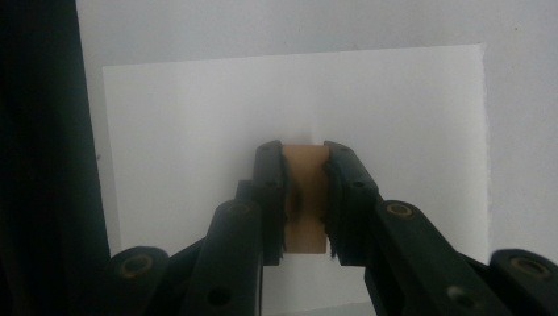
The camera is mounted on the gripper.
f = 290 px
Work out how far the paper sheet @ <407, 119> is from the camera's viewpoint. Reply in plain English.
Close to 11.5 centimeters.
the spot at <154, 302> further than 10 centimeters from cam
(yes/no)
No
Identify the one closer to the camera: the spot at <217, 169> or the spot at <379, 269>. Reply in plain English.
Pretty sure it's the spot at <379, 269>.
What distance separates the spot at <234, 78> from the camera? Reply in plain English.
Looks like 11.0 centimeters.
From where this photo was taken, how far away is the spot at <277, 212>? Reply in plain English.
7.7 centimeters, roughly.
